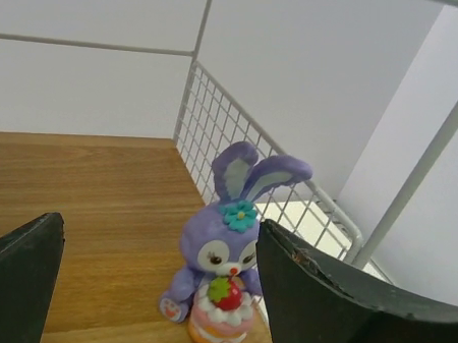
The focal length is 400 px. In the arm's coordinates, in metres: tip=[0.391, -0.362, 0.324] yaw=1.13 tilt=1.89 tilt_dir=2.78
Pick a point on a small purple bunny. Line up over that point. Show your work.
Small purple bunny: at (220, 235)
Going straight down, the gripper lands at: (132, 319)
Error right in the image ≈ 0.026 m
Error up in the image ≈ 0.007 m
Image right, in the arm's axes = (cos(yaw), sin(yaw)) = (cos(1.13), sin(1.13)) = (0.427, 0.904)
Image up, in the arm's axes = (-sin(yaw), cos(yaw)) = (-0.904, 0.427)
Move = error right × image right + error up × image up = 0.026 × (0.427, 0.904) + 0.007 × (-0.904, 0.427) = (0.005, 0.026) m
Goal = tip + move = (0.391, -0.362) + (0.005, 0.026) = (0.396, -0.336) m
Distance to move = √(0.005² + 0.026²) = 0.026 m
Already lined up (within 0.02 m)? 0.026 ≥ 0.02, so no
